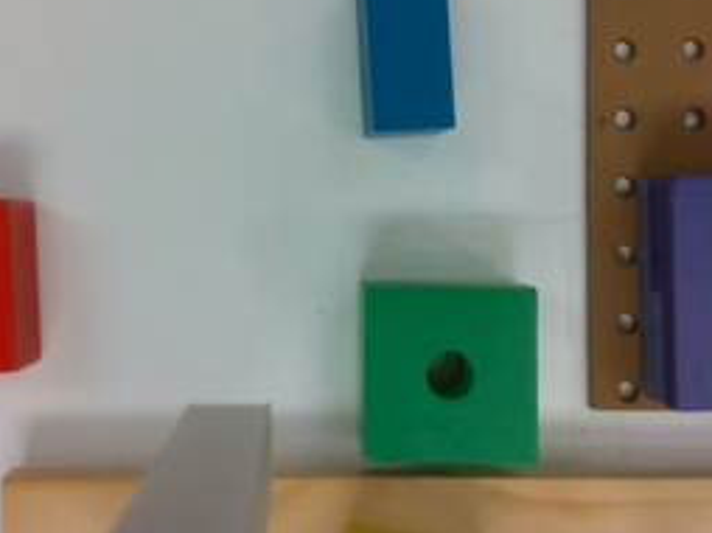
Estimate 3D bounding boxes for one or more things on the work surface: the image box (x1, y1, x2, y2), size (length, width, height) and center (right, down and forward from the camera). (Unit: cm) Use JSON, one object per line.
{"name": "green block", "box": [364, 283, 538, 466], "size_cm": [6.0, 5.9, 3.0], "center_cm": [3.1, 3.5, 31.4]}

